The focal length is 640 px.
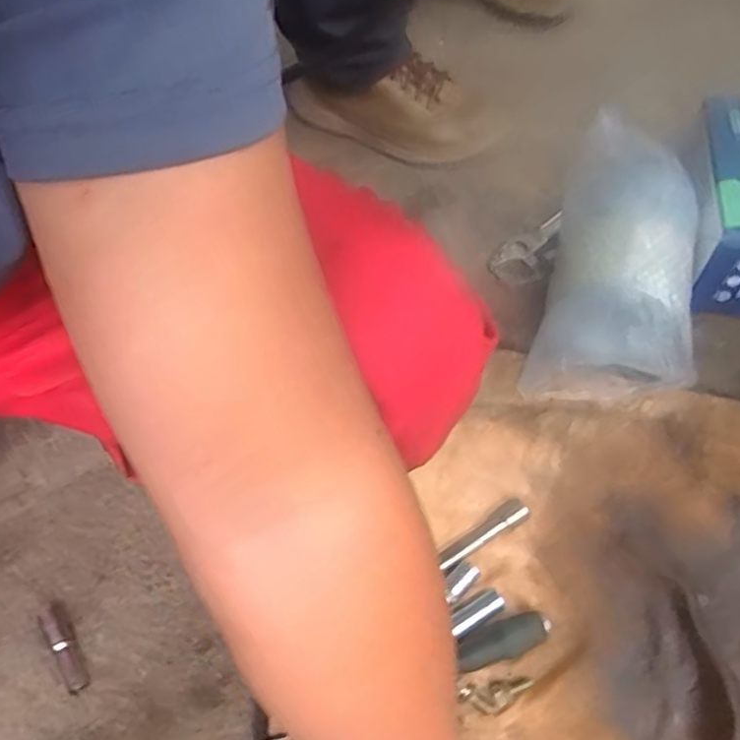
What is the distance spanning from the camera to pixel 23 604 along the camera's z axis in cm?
59.3

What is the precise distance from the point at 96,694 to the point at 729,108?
0.91 metres

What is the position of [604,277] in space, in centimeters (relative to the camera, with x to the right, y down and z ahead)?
(22.4, -8.6, 61.6)

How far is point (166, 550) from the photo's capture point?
0.61 meters

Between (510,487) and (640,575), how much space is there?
0.446ft

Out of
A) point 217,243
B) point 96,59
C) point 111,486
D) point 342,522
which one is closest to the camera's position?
point 96,59

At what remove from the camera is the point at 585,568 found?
55.5cm

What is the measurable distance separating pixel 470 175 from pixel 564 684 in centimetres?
63.3

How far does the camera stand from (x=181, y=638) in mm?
564

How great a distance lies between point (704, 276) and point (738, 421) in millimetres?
168

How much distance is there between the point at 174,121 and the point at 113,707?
1.768ft

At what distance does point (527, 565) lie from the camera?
56.5 cm

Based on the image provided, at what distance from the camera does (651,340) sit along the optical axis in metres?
0.57

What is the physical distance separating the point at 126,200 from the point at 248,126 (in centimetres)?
4.5

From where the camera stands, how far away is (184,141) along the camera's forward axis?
18.4 centimetres

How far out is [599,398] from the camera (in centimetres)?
64.4

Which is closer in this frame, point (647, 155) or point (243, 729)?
point (243, 729)

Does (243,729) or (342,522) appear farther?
(243,729)

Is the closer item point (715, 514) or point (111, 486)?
point (715, 514)

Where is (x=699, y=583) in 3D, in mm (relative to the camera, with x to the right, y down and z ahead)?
(287, 187, 537)

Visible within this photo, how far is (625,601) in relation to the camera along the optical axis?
0.54m

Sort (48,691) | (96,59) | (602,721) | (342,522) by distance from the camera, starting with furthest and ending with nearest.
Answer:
1. (48,691)
2. (602,721)
3. (342,522)
4. (96,59)

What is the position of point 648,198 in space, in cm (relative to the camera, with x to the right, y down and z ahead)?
(29.6, -17.8, 69.0)
